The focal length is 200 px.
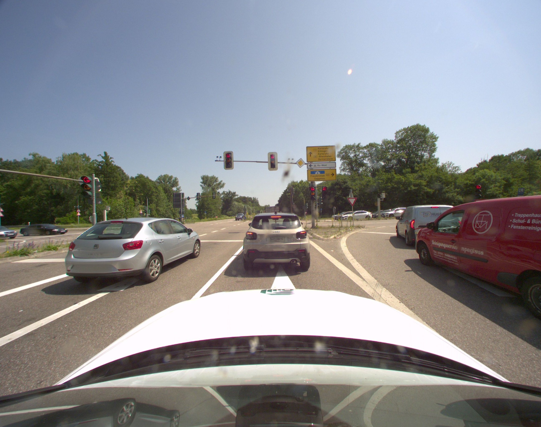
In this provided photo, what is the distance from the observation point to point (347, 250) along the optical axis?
7924 mm

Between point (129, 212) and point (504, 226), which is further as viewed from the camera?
point (129, 212)

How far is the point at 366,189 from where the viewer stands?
51.1 m

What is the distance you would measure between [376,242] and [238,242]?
6885 mm

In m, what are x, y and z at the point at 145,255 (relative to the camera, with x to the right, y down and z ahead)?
(-2.78, 0.92, 4.36)

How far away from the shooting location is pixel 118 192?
65.0 m

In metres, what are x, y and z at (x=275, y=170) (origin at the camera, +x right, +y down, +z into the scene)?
(0.08, -3.44, 16.74)

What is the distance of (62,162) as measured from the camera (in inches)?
2329

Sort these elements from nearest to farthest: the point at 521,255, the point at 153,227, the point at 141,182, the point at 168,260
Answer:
the point at 521,255, the point at 153,227, the point at 168,260, the point at 141,182

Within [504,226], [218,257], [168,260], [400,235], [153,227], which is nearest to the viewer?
[504,226]

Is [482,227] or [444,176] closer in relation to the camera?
[482,227]

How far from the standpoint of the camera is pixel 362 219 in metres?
28.7

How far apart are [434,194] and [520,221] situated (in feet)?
175

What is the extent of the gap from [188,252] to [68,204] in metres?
87.3

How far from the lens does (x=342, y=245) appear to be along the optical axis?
9196 mm

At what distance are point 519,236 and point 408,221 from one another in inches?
242

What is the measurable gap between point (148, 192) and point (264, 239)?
8625cm

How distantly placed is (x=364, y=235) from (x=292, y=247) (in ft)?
29.9

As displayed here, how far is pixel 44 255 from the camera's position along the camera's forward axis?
25.2ft

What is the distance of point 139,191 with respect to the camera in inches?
2949

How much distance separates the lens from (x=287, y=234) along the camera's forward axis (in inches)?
200

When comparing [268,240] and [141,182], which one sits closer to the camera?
[268,240]

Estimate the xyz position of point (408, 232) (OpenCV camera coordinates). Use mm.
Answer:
(5817, 879, 8742)
